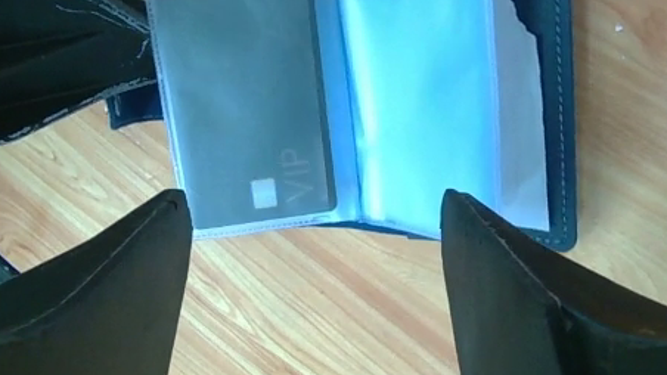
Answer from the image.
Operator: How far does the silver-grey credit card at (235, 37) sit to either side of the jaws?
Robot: Left 2.1 cm.
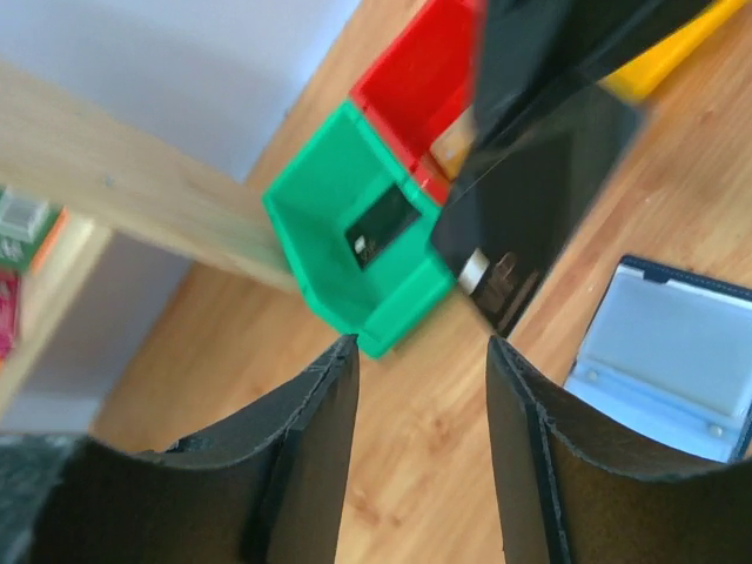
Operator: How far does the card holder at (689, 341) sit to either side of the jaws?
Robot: Right 14.9 cm.
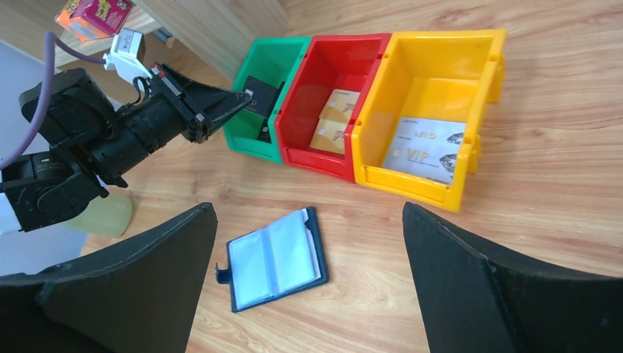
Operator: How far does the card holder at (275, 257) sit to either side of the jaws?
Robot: Left 3.8 cm.
